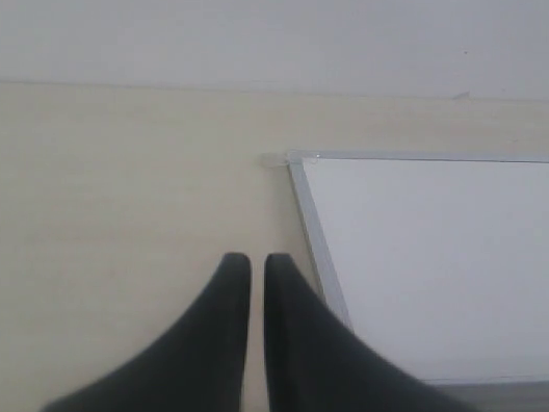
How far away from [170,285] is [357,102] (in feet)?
1.307

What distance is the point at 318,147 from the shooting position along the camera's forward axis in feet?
1.866

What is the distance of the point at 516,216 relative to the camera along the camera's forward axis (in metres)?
0.486

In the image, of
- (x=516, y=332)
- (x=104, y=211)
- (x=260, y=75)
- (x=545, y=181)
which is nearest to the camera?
(x=516, y=332)

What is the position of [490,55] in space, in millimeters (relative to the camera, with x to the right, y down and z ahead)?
(289, -202, 686)

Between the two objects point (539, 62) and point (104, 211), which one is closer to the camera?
point (104, 211)

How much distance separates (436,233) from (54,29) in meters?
0.492

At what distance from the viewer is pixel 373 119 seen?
0.637 meters

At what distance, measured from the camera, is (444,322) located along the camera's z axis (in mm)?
375

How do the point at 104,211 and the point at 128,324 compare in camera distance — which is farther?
the point at 104,211

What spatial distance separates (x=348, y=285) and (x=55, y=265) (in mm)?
223

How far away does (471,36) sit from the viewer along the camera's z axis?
0.666m

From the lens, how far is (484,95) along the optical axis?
72.1 centimetres

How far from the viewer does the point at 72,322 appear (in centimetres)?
35.0

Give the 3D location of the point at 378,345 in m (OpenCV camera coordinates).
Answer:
(0.070, 0.093, 0.353)

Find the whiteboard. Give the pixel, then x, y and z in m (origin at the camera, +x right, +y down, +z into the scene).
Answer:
(454, 258), at (0.149, 0.043, 0.431)

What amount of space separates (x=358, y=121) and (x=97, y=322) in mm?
400

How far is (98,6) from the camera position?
591mm
